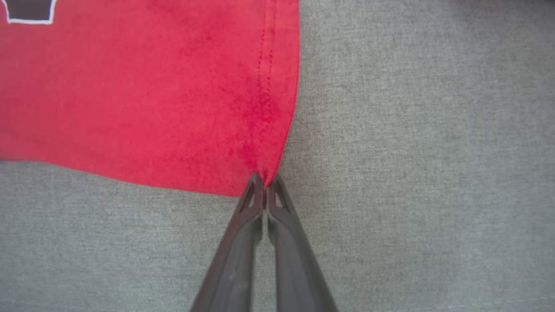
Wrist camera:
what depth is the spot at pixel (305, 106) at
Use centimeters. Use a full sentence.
The estimated depth of the spot at pixel (305, 106) from the camera is 10.8 cm.
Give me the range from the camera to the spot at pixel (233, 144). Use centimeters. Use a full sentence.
From where the picture was taken, the spot at pixel (233, 144) is about 10.4 cm away.
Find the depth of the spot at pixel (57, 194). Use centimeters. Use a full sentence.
The picture puts the spot at pixel (57, 194) at a depth of 10.8 cm.
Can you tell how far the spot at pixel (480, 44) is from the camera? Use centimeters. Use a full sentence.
The distance from the camera to the spot at pixel (480, 44) comes out to 11.0 cm.
